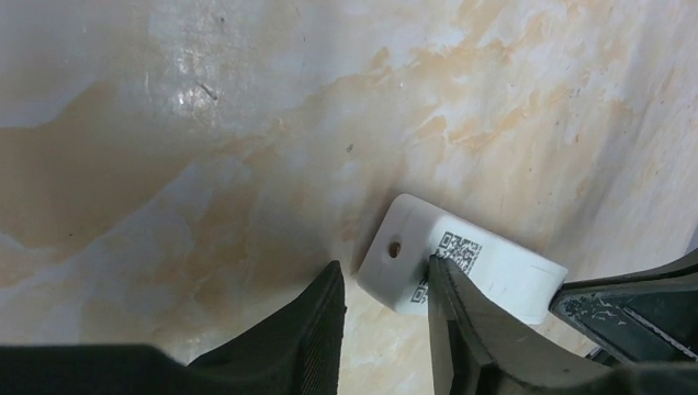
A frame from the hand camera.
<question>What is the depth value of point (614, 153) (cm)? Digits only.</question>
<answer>28.6</answer>
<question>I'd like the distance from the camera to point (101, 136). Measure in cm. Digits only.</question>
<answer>9.4</answer>
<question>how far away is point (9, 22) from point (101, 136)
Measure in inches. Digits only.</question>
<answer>0.9</answer>
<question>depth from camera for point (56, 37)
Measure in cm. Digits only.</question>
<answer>8.3</answer>
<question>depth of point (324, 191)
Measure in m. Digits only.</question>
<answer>0.136</answer>
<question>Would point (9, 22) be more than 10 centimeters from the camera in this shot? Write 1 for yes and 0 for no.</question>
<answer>0</answer>
